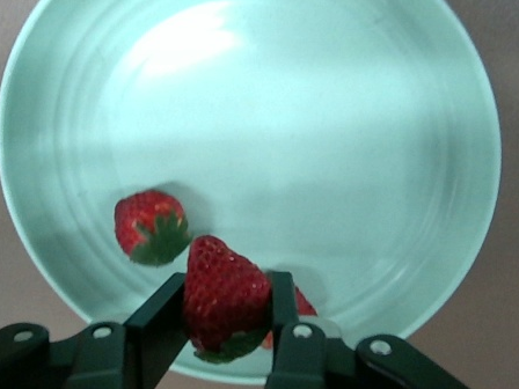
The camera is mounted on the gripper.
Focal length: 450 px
<question>How far is the red strawberry at [153, 234] located from the plate at [243, 58]?
[A] 8.1 cm [B] 5.1 cm [C] 3.2 cm</question>
<answer>[A]</answer>
<question>Estimate depth: the red strawberry at [153, 234].
[A] 33.7 cm [B] 18.3 cm</question>
<answer>[B]</answer>
<question>What width must the gripper clear to close on the red strawberry at [153, 234]?
[A] 6.7 cm [B] 4.4 cm [C] 2.9 cm</question>
<answer>[C]</answer>
